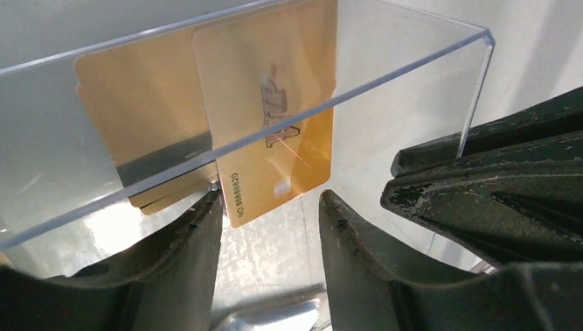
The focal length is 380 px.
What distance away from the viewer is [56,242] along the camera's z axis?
0.124m

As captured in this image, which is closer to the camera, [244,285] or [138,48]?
[138,48]

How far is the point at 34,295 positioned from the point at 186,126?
0.294ft

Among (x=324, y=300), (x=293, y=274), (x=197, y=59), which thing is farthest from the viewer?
(x=324, y=300)

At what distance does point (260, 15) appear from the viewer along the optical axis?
0.391 feet

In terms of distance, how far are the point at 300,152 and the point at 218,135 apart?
0.133 feet

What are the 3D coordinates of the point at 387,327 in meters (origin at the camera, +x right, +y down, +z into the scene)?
(0.016, 0.027, 0.064)

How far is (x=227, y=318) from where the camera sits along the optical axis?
213 millimetres

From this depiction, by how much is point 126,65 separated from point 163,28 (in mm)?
15

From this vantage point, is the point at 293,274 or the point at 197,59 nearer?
the point at 197,59

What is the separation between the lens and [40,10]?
0.286ft

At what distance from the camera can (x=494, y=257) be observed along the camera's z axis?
124 mm

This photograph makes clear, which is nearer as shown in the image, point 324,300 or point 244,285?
point 244,285

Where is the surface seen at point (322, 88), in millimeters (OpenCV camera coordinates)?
(12, -30, 146)

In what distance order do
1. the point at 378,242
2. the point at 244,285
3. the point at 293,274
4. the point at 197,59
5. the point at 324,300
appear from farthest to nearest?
the point at 324,300 > the point at 293,274 > the point at 244,285 > the point at 197,59 > the point at 378,242

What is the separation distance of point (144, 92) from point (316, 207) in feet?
0.390

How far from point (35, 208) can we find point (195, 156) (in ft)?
0.172

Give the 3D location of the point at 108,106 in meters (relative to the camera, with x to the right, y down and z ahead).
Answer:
(-0.054, -0.018, 0.108)

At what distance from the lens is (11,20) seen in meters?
0.085

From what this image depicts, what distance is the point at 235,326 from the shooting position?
21.5 cm

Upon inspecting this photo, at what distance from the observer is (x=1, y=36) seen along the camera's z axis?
0.085 meters

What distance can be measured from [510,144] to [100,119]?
0.414ft

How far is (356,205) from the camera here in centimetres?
22.8
